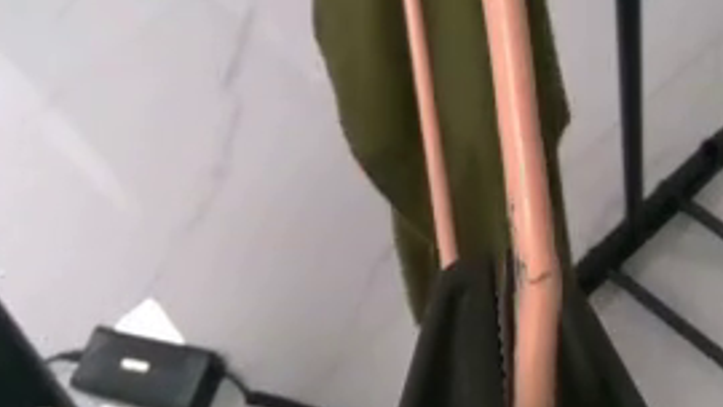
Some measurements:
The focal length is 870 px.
Along the viewing direction, how far away is point (x=236, y=167)? Answer: About 145 cm.
Please tell me the depth of point (x=38, y=183) as seen from the camera. Answer: About 154 cm.
distance from camera to point (x=713, y=389)? Answer: About 104 cm.
Quick one: depth of point (x=694, y=298)? Answer: About 111 cm.
which of point (x=718, y=97) and point (x=132, y=78) does the camera see from farther away Answer: Point (x=132, y=78).
Can you tell how far point (x=121, y=14) is from the camera? Answer: About 173 cm.
Taking depth into account, what's the distance between point (x=236, y=167) and point (x=718, y=97)? Answer: About 76 cm.
